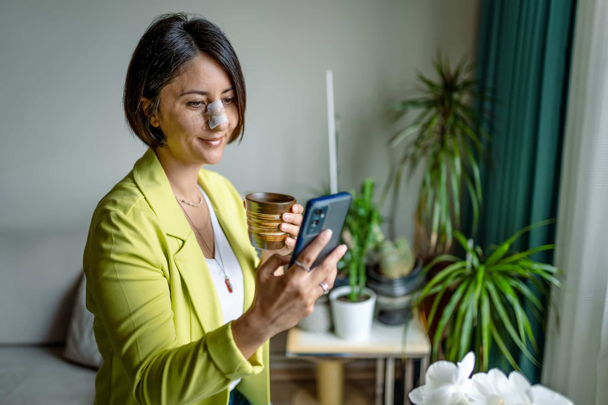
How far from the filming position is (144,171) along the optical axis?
3.11ft

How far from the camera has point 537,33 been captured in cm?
158

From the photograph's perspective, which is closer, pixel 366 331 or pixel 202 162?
pixel 202 162

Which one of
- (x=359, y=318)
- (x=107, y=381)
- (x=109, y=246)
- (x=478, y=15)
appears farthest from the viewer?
(x=478, y=15)

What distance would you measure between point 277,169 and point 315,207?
1506 millimetres

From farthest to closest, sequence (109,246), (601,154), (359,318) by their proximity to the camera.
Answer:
(359,318) > (601,154) > (109,246)

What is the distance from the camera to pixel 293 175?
218 cm

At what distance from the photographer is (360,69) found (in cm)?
210

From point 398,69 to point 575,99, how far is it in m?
0.88

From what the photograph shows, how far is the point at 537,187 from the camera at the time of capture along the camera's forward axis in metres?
1.57

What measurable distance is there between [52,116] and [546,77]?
6.60 ft

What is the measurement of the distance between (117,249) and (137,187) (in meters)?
0.17

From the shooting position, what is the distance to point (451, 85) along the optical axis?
1.93 meters

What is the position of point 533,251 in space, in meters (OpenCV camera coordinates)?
(0.74, 0.16, 1.44)

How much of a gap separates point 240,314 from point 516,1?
5.29 feet

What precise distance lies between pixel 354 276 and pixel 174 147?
3.30ft

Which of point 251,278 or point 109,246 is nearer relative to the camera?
point 109,246

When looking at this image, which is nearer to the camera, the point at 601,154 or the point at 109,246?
the point at 109,246

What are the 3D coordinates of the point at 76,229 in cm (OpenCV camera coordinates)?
(-106, 13, 207)

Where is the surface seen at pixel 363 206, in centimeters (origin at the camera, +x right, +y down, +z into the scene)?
(24, 1, 182)

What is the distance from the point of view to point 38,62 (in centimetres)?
194

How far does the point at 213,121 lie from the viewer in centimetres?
91

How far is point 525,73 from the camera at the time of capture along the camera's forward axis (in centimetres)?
167
